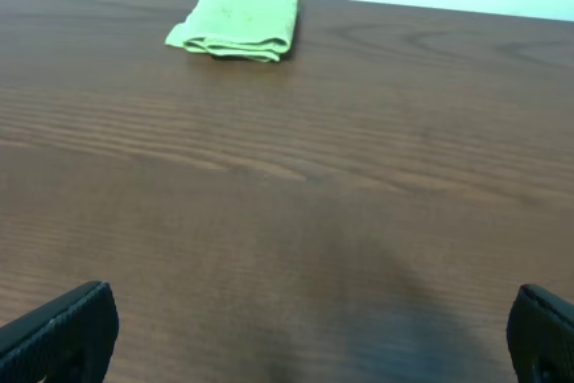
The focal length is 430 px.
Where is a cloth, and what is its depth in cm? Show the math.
Location: (240, 21)
Opposite edges: (191, 12), (293, 26)
Apparent size = √((293 - 191)² + (26 - 12)²) = 103 px
Real size ≈ 11.6 cm
Depth = focal length · real size / apparent size = 430 · 11.6 / 103 = 48.4 cm
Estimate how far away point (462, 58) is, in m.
0.48
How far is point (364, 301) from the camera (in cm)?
25.5
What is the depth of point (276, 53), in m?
0.44
